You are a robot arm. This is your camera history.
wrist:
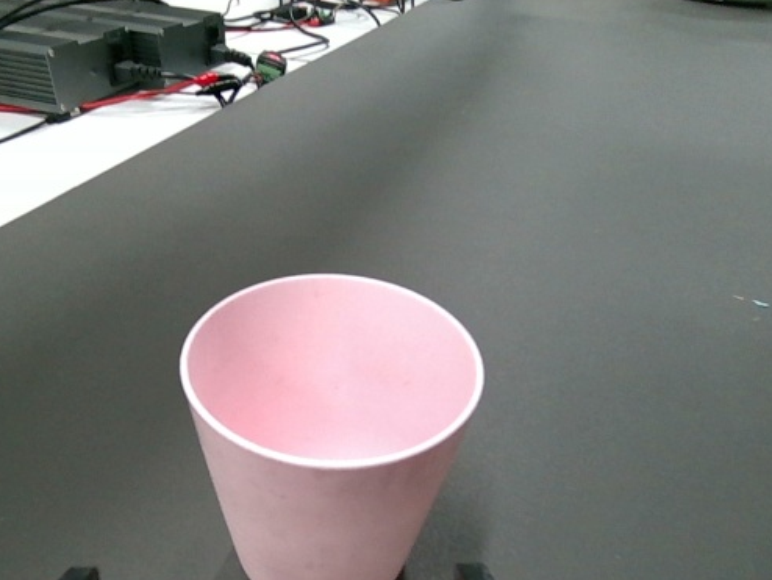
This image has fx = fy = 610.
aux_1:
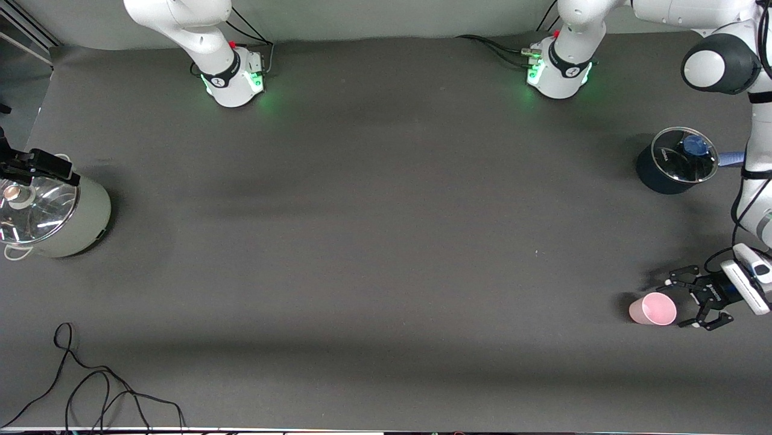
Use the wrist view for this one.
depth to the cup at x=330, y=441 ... 210 millimetres
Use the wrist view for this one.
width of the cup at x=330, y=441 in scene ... 69 millimetres
